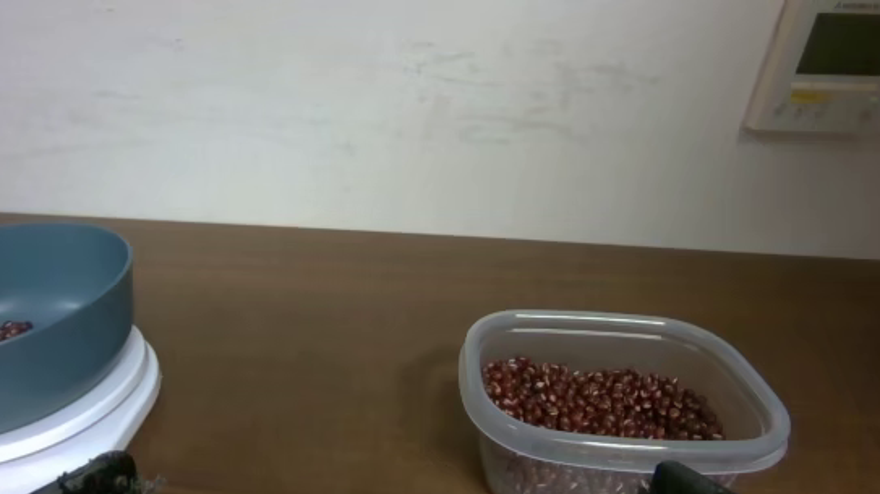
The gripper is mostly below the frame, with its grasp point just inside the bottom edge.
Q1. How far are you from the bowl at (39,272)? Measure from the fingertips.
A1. My estimate: 37 centimeters.

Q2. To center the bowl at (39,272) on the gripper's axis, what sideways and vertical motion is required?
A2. It's 25 centimeters left and 7 centimeters down.

